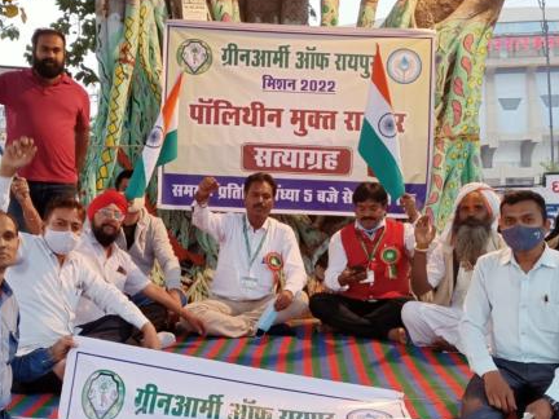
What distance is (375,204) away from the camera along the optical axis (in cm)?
538

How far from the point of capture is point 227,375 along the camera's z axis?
3.46 metres

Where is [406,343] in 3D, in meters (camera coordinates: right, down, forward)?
(0.79, 0.83, 5.17)

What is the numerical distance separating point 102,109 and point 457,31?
9.84 ft

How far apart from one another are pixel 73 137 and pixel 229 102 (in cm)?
155

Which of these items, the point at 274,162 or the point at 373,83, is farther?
the point at 274,162

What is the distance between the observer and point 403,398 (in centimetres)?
354

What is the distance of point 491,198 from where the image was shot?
4783 millimetres

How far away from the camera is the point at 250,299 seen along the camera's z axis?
18.4ft

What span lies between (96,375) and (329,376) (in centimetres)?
127

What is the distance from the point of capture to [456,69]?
6.89 meters

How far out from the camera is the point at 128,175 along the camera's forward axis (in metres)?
6.37

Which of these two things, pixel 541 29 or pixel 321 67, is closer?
pixel 321 67

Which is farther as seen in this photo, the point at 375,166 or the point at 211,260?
the point at 211,260

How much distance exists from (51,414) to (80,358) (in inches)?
10.3

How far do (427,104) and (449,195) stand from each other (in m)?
0.80

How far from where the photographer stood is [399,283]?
216 inches

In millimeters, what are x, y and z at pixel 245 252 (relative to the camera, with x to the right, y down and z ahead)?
(-233, 294, 5619)

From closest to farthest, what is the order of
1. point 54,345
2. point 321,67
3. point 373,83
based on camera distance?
point 54,345 → point 373,83 → point 321,67

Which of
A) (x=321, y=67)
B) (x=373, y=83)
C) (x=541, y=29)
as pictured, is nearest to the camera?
(x=373, y=83)

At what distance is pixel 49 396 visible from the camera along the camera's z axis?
378cm

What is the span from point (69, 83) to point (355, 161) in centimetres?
229

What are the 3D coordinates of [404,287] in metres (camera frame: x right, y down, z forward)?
(0.82, 0.52, 5.47)
